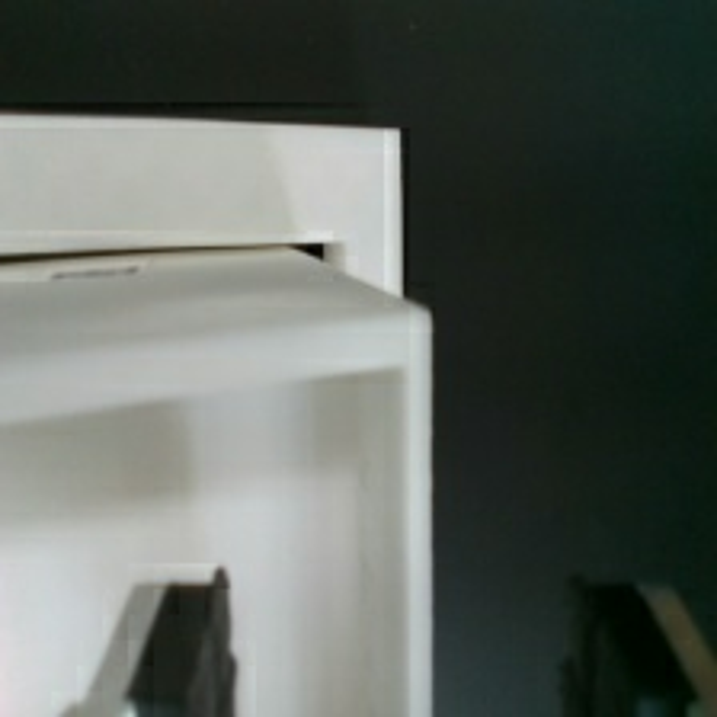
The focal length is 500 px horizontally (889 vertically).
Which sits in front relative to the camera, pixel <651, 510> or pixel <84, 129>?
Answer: Pixel <84, 129>.
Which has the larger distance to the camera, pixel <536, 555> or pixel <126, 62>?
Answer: Pixel <536, 555>.
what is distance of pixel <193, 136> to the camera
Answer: Around 0.146 m.
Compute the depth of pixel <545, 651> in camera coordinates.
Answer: Around 0.240 m.
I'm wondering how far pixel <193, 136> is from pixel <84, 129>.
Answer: Around 0.028 m.
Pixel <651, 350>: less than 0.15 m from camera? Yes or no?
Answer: No.
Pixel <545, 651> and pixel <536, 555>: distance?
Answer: Around 0.028 m.
